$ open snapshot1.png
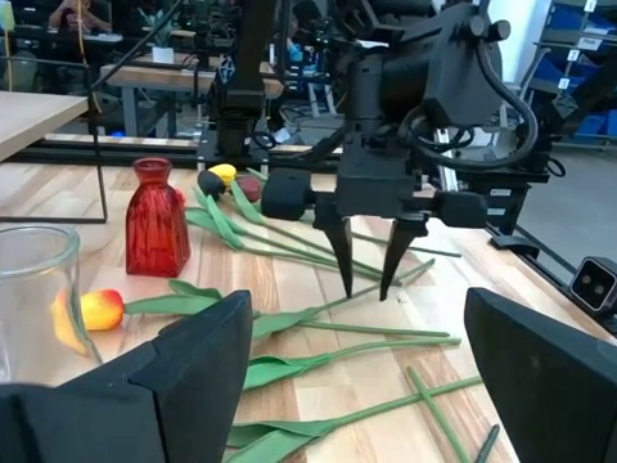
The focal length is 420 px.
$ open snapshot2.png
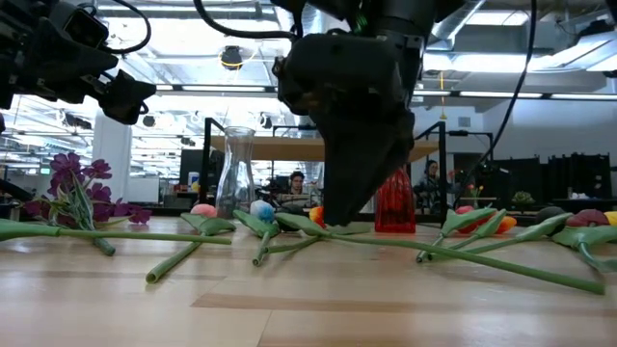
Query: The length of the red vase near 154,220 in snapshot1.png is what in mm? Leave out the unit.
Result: 119
